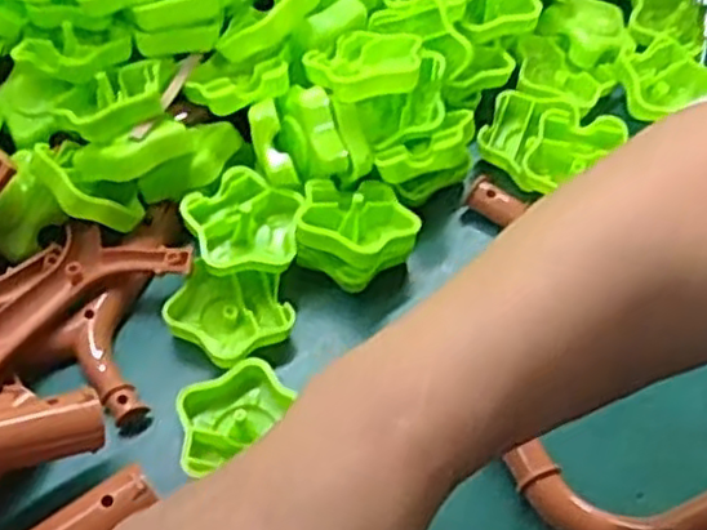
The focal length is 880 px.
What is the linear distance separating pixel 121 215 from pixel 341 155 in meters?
0.130

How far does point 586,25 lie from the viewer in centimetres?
61.1

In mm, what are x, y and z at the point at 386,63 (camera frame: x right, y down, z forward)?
(19, -122, 536)

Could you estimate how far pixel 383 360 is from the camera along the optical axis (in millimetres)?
245

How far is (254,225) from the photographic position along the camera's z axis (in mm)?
507

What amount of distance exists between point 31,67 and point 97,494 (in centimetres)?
25.4

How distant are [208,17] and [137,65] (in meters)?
0.051

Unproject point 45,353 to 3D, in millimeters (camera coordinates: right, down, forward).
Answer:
(-166, 48, 464)

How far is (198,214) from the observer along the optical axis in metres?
0.495

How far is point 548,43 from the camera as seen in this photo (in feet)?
1.971

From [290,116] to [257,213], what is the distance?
61 millimetres

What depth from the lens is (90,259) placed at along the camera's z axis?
0.485m

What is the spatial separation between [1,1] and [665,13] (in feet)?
1.462

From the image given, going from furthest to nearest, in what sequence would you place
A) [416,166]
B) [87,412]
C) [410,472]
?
1. [416,166]
2. [87,412]
3. [410,472]

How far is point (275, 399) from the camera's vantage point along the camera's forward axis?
46.1 centimetres

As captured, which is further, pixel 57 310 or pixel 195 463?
pixel 57 310

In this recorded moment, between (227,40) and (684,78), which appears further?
(684,78)

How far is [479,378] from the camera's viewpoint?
9.40 inches

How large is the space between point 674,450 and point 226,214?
0.896 feet

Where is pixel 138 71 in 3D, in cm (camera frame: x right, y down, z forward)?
(-12.9, -11.6, 52.1)

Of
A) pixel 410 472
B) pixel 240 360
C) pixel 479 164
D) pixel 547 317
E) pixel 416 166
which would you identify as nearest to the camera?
pixel 410 472

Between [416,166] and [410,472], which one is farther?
[416,166]

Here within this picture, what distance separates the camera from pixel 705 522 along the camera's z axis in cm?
40.5
